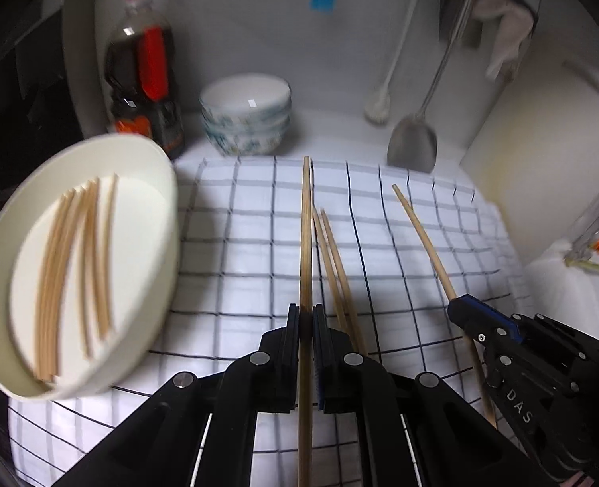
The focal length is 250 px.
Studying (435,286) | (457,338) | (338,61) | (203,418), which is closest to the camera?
(203,418)

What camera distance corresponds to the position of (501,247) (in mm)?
312

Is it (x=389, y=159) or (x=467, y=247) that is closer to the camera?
(x=467, y=247)

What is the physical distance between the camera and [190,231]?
240 mm

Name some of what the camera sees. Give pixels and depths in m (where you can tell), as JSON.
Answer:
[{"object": "dark sauce bottle", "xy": [146, 86], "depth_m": 0.206}, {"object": "white brush", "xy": [379, 106], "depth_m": 0.342}, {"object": "white board", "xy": [545, 142]}, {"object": "cream oval holder", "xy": [86, 270]}, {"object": "metal spatula", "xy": [413, 142], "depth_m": 0.316}, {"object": "checked cloth", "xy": [245, 270], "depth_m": 0.225}]

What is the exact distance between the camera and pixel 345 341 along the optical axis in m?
0.091

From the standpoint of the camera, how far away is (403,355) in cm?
19.5

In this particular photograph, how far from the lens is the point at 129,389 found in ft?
0.456

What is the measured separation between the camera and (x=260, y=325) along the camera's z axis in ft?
0.646

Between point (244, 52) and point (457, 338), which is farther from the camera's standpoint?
point (244, 52)

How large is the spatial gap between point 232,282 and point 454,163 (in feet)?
1.686

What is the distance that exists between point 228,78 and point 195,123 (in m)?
0.089

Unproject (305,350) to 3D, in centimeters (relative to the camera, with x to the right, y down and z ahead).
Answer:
(0.3, 5.2, 11.1)

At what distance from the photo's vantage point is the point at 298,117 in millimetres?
366

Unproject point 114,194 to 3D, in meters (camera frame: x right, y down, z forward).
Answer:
(-0.219, -0.059, 0.225)

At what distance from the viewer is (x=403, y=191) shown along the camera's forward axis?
0.316 meters

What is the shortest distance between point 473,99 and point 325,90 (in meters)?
0.297

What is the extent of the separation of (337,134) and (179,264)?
32.8 cm
